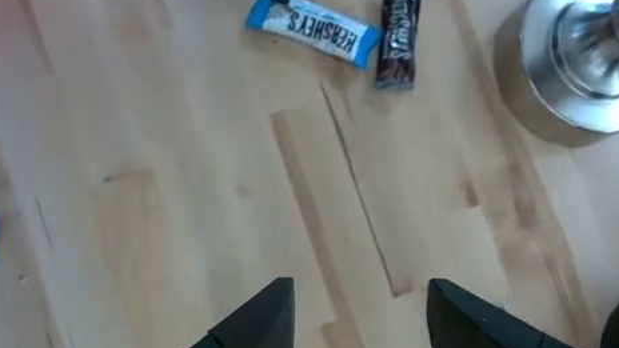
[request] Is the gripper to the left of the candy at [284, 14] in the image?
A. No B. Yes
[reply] A
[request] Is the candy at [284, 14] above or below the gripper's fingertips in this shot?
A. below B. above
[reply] B
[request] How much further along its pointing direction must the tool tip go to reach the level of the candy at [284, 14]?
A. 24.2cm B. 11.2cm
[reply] A
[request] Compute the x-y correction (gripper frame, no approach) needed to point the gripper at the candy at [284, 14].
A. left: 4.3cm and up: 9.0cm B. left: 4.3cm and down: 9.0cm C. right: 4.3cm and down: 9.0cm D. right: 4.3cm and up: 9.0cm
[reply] A
